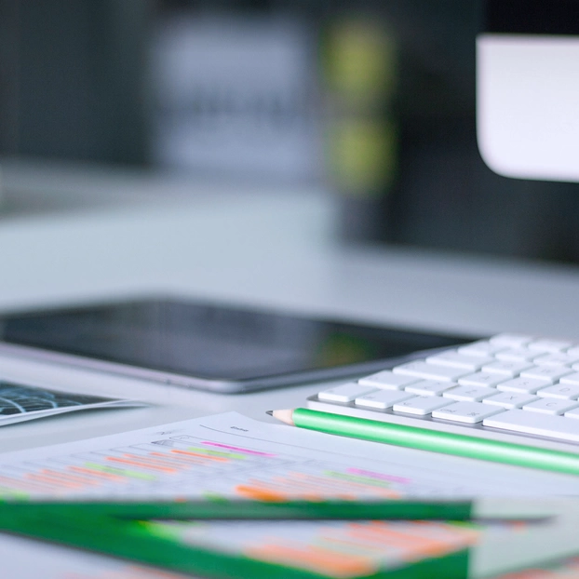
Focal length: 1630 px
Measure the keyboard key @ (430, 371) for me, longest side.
25 millimeters
